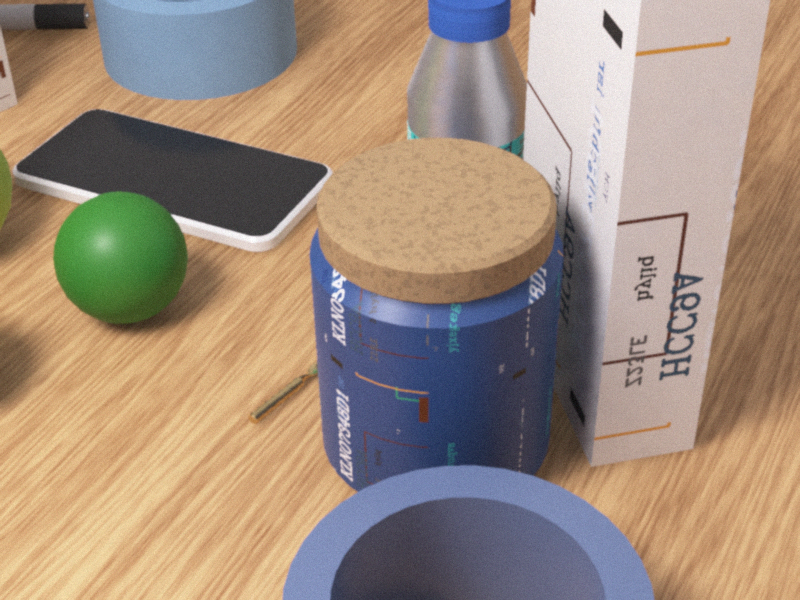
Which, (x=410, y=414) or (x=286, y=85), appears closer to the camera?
(x=410, y=414)

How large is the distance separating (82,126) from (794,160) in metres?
0.345

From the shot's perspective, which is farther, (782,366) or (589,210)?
(782,366)

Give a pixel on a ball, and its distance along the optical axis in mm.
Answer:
(120,257), 498 mm

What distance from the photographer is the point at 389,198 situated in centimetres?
40.9

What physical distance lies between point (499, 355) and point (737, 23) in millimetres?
120

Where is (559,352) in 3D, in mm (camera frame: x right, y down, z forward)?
(59, 19, 482)

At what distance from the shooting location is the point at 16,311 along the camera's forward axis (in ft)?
1.771

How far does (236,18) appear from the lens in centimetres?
65.7

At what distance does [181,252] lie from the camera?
51.7 centimetres

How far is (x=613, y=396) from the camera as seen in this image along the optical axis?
44.4 centimetres

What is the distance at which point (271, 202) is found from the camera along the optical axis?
23.07 inches

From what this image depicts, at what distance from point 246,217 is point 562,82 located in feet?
0.633

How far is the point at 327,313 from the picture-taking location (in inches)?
16.18

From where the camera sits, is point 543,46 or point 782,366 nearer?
point 543,46

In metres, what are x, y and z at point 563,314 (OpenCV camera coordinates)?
(0.059, 0.005, 0.470)

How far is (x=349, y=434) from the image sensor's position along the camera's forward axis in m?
0.434

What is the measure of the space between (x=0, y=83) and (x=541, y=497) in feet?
1.324
